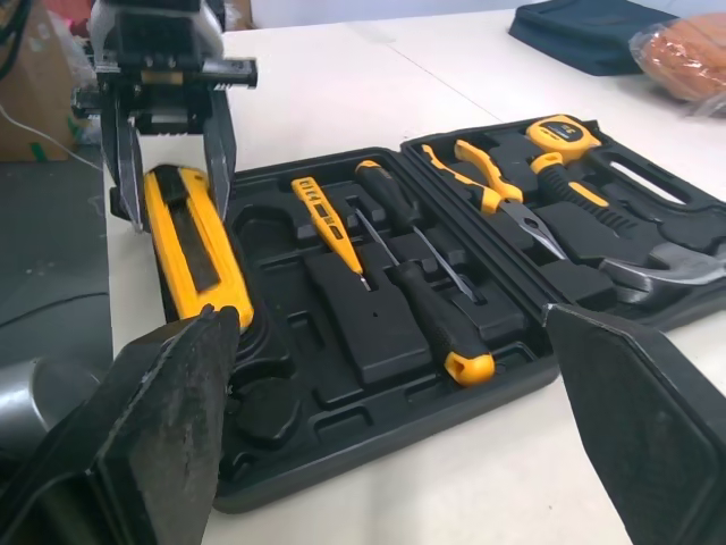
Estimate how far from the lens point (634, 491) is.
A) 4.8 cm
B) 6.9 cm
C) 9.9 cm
B) 6.9 cm
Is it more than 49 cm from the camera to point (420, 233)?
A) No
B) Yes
A) No
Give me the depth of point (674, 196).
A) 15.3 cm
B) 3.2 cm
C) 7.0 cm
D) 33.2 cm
D) 33.2 cm
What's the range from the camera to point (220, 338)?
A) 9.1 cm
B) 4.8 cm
A) 9.1 cm
